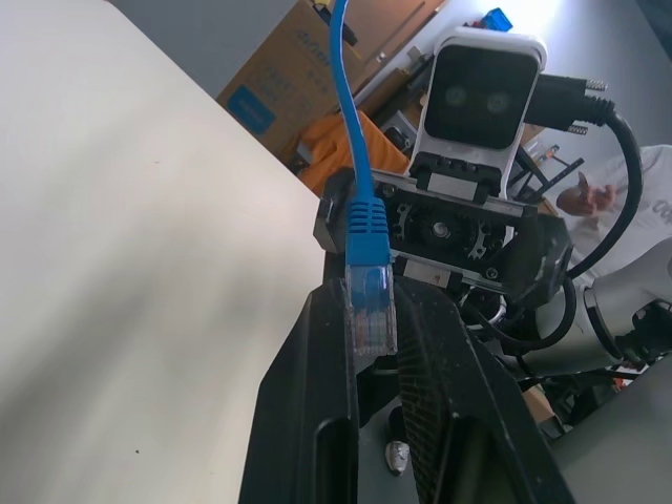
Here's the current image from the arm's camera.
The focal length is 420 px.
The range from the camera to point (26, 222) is 23.0 centimetres.
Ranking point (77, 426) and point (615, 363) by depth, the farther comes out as point (615, 363).
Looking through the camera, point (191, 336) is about 27.2 centimetres away.
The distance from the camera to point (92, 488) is 17.4 centimetres.
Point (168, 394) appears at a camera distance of 23.1 centimetres.
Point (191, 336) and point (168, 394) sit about 4.8 centimetres from each other.
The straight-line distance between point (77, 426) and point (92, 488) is 2.8 centimetres.
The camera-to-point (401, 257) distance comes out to 16.9 centimetres.
